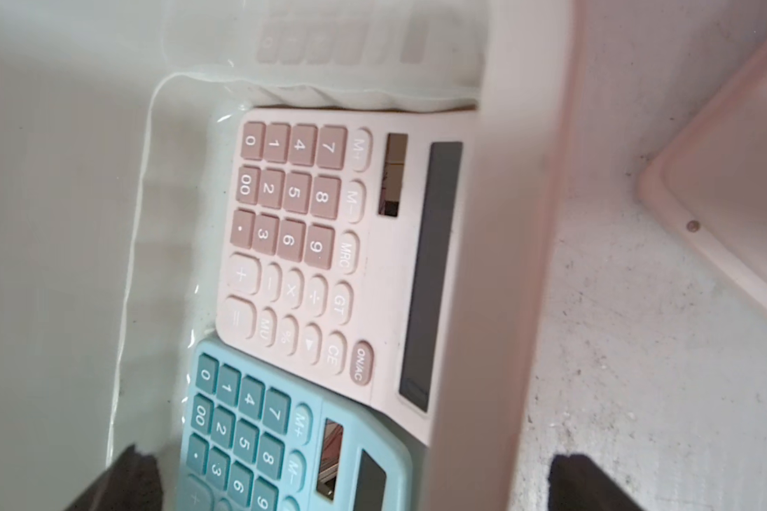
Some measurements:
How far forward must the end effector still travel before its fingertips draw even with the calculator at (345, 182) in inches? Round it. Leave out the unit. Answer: 5
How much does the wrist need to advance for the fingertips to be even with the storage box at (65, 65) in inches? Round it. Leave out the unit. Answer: 5
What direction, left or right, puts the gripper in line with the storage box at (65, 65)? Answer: left
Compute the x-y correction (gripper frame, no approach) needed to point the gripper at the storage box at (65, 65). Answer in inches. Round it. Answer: 5 left; 2 up
